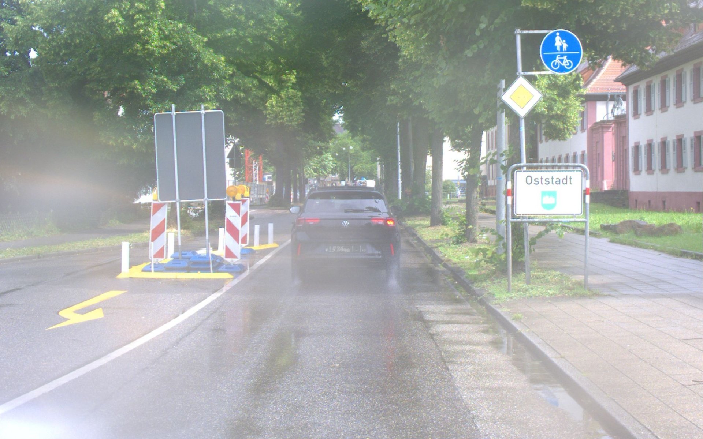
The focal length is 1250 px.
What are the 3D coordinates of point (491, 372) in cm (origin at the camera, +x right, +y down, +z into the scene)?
(121, 133, 1066)

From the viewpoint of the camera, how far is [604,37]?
58.2 feet

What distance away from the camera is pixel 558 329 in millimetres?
12962

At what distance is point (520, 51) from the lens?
18131 millimetres

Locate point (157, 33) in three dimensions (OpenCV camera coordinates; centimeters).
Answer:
(-567, -534, 3709)

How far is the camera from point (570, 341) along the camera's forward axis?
39.4 ft

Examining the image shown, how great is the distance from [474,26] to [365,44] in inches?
1526

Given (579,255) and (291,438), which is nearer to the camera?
(291,438)

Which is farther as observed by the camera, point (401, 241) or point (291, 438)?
point (401, 241)

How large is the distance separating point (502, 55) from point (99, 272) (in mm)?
8616

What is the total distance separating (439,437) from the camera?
7.83 m

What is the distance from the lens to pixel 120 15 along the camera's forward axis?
4046 centimetres

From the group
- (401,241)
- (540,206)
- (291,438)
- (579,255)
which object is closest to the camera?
(291,438)

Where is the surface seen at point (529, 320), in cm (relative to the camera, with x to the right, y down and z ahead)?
(198, 114, 1374)

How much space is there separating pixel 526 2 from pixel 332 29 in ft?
105

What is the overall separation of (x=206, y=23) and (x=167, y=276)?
2051 cm

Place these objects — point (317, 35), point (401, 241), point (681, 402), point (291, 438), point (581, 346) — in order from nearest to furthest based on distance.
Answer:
1. point (291, 438)
2. point (681, 402)
3. point (581, 346)
4. point (401, 241)
5. point (317, 35)

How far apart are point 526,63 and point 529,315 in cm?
549

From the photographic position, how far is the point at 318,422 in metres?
8.28

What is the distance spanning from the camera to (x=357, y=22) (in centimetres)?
5009

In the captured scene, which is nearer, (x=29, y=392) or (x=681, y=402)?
(x=681, y=402)

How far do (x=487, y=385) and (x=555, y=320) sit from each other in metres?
4.05

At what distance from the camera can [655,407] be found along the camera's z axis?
28.0 feet
